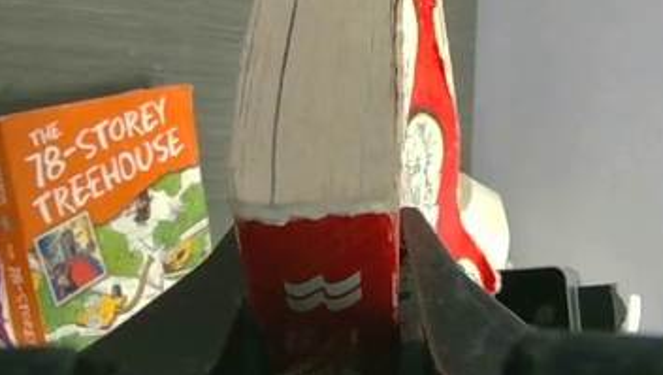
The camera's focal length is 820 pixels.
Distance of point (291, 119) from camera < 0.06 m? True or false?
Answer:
False
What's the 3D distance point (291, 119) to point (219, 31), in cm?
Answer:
49.6
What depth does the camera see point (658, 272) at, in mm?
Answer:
768
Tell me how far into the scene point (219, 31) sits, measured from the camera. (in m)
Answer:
0.561
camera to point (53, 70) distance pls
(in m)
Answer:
0.465
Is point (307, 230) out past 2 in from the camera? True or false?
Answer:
True
